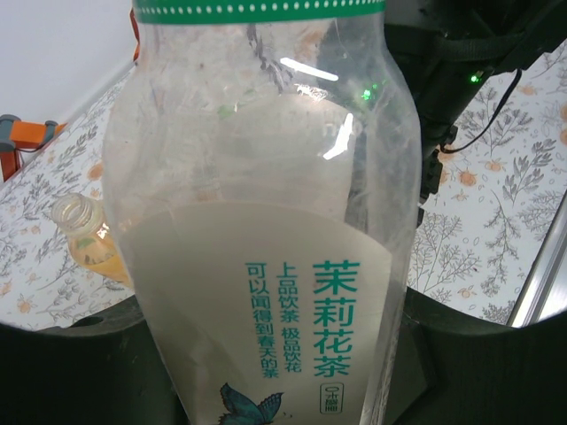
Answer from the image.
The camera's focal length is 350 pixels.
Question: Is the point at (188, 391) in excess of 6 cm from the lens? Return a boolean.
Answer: True

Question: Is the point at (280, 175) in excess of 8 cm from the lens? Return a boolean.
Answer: False

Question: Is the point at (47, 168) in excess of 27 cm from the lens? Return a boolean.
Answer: True

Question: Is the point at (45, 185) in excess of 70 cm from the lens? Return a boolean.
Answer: False

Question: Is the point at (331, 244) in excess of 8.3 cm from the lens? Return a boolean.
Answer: False

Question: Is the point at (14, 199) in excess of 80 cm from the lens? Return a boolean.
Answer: False

